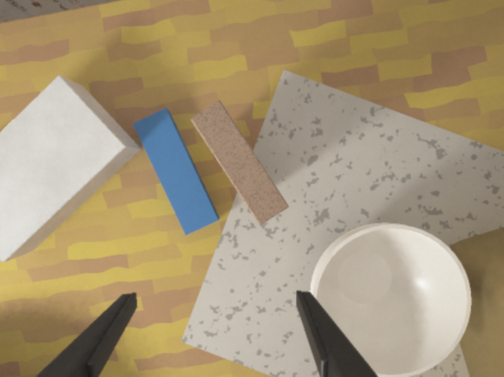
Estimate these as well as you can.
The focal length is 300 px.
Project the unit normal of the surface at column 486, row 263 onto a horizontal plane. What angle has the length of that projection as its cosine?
approx. 0 deg
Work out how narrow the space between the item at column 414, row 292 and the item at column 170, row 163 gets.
approx. 89 mm
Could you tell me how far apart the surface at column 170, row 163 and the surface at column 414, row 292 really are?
approx. 238 mm
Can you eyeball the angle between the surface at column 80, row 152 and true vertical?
approx. 90 deg
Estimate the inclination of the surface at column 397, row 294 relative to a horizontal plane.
approx. 37 deg
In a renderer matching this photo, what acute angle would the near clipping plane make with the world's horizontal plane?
approx. 5 deg
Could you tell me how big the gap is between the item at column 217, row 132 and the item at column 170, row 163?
approx. 26 mm
